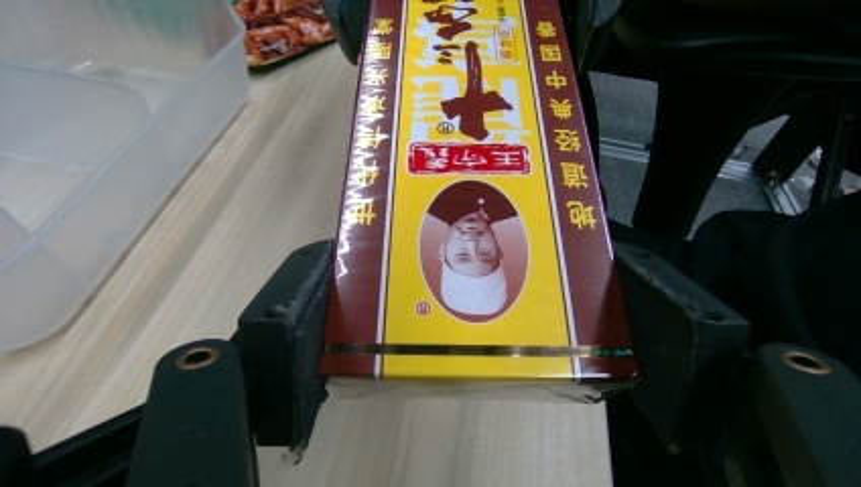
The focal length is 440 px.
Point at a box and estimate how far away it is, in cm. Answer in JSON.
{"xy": [476, 297], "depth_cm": 8.6}
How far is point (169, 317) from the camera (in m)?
0.196
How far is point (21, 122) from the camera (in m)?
0.223
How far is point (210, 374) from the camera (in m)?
0.061
